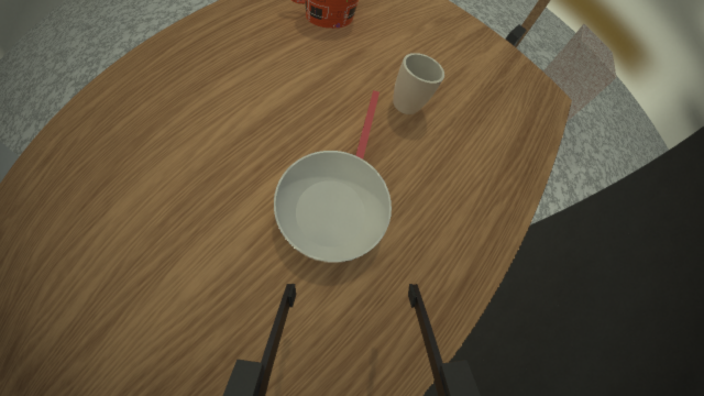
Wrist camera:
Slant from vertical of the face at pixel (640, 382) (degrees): 0 degrees
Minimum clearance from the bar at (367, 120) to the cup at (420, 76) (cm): 1.9 cm
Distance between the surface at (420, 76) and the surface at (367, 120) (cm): 10.0 cm
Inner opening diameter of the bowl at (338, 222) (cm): 11.0 cm
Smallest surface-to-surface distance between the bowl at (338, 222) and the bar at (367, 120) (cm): 1.2 cm
